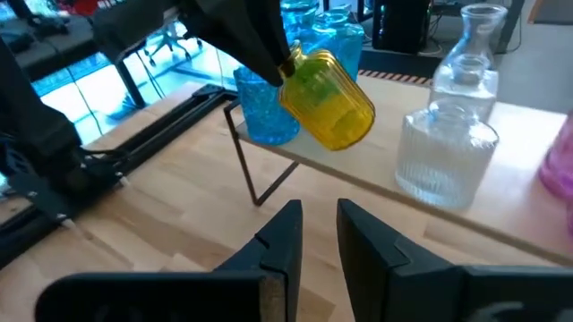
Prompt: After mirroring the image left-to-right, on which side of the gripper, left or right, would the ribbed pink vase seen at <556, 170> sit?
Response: left

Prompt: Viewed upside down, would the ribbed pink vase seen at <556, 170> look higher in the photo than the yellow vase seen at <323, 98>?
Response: yes

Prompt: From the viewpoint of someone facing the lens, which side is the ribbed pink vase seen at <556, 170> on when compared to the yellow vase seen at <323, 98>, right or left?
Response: left

